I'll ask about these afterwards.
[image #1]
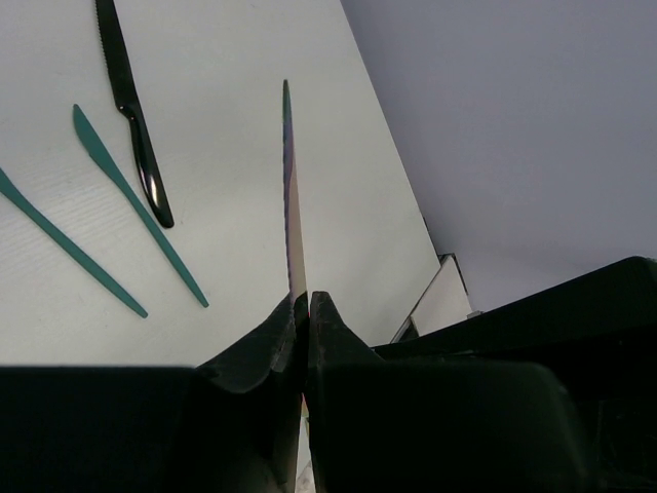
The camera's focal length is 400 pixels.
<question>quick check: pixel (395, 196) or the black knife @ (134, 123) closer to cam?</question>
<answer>black knife @ (134, 123)</answer>
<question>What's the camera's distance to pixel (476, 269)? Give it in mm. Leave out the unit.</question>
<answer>726</answer>
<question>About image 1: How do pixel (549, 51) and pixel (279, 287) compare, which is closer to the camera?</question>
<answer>pixel (279, 287)</answer>
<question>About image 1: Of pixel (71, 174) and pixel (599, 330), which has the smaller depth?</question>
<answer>pixel (599, 330)</answer>
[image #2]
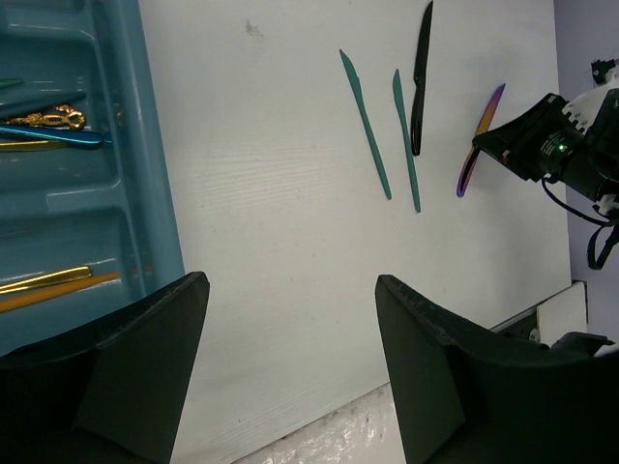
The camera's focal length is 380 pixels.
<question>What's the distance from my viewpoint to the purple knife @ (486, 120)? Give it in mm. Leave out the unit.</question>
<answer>576</answer>
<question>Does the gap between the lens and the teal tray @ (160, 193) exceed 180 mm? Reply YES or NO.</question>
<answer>YES</answer>
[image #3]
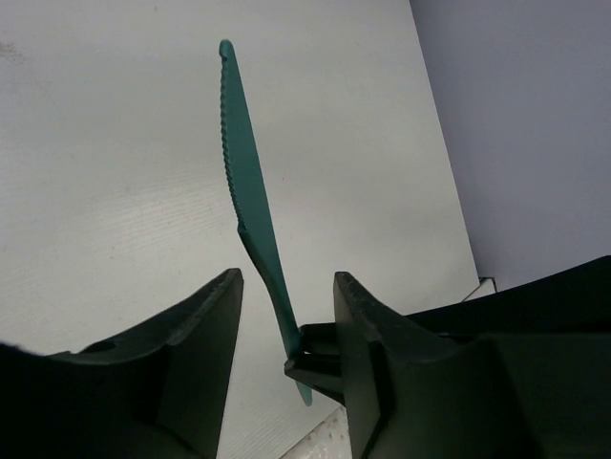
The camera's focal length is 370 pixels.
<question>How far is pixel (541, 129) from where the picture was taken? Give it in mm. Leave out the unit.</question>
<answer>605</answer>
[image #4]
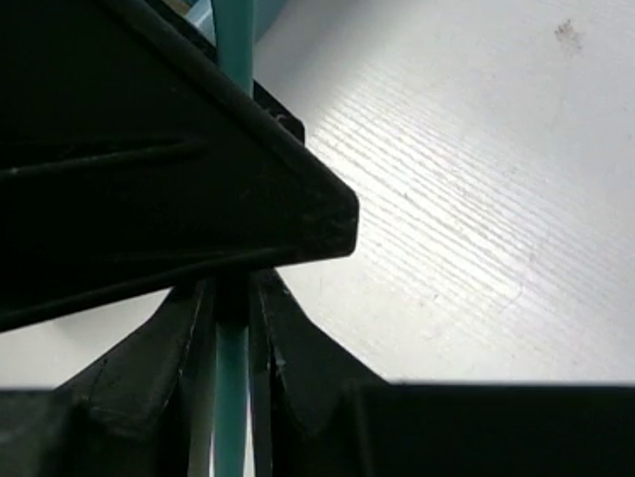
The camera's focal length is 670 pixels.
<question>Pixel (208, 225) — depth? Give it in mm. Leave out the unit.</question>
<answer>114</answer>
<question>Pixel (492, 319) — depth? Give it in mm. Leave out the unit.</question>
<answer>356</answer>
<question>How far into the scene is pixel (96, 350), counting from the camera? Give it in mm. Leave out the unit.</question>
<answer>396</answer>
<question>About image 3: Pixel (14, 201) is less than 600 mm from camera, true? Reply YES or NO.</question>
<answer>YES</answer>
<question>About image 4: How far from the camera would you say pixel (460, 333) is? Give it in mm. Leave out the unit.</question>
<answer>358</answer>
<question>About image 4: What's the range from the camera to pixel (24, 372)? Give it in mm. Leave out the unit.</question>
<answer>400</answer>
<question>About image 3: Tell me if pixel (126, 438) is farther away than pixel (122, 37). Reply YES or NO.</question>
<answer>NO</answer>
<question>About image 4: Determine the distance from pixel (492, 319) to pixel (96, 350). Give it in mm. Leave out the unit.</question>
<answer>225</answer>
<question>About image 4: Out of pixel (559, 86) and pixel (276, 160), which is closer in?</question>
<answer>pixel (276, 160)</answer>
